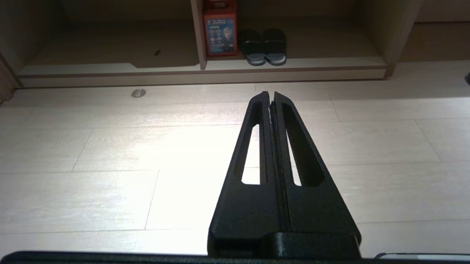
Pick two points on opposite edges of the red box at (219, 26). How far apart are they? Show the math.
Physical size ≈ 19.8 cm
Edge pixels: (219, 8), (221, 55)
Apparent size = √((221 − 219)² + (55 − 8)²) = 47 px
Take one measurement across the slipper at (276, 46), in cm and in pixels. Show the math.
Physical size ≈ 10.0 cm
Edge pixels: (264, 48), (285, 45)
Apparent size = √((285 − 264)² + (48 − 45)²) = 21 px
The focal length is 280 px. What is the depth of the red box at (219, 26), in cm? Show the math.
Distance = focal length × physical size / apparent size = 280 × 19.8 / 47 = 118.0 cm
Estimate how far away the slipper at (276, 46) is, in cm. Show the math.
Distance = focal length × physical size / apparent size = 280 × 10.0 / 21 = 133.3 cm
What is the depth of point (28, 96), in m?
1.172
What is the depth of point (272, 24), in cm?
146.9
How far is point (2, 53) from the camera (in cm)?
110.6
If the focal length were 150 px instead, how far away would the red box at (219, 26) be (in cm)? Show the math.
Distance = focal length × physical size / apparent size = 150 × 19.8 / 47 = 63.2 cm
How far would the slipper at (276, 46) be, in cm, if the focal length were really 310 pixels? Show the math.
Distance = focal length × physical size / apparent size = 310 × 10.0 / 21 = 147.6 cm
